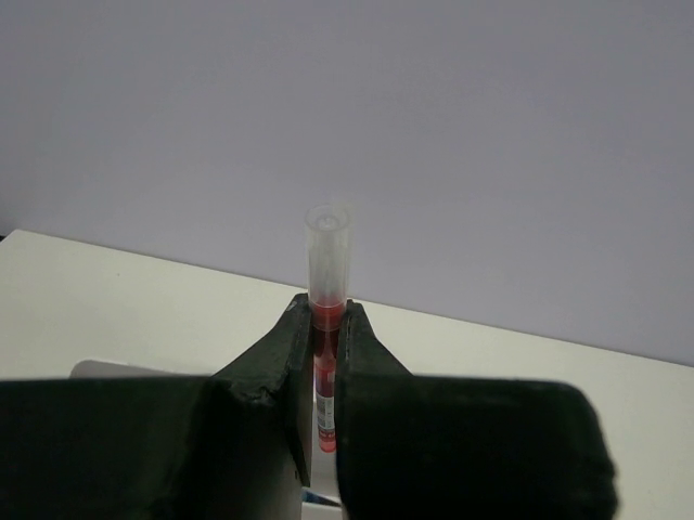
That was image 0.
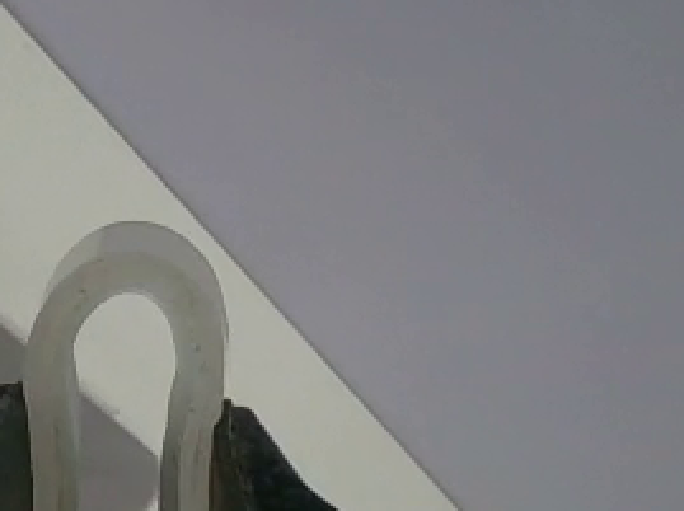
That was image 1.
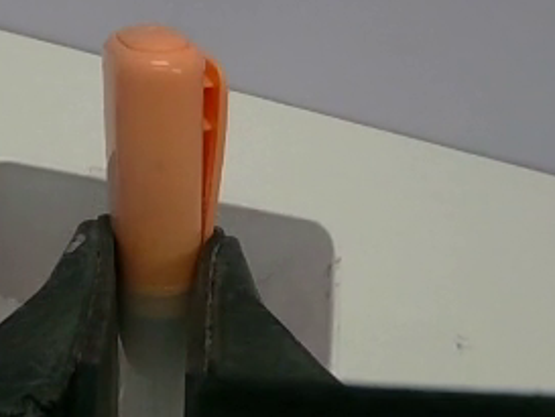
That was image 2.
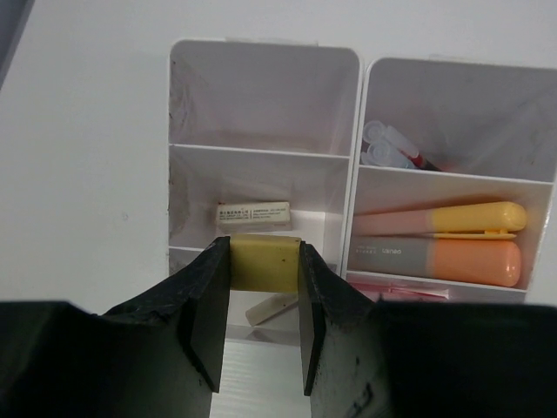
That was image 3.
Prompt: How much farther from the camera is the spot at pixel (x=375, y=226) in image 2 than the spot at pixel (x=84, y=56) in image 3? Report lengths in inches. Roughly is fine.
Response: 4 in

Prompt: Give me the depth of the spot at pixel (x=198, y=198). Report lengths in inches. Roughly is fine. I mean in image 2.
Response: 5 in

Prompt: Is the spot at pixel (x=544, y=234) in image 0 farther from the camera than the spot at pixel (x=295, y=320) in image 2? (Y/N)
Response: Y

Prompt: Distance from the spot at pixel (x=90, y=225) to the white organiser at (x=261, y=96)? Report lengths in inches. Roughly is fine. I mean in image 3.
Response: 7 in

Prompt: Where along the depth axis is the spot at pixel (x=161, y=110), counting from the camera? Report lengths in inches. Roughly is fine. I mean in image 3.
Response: 12 in

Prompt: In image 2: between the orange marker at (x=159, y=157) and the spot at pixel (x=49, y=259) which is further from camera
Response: The spot at pixel (x=49, y=259)

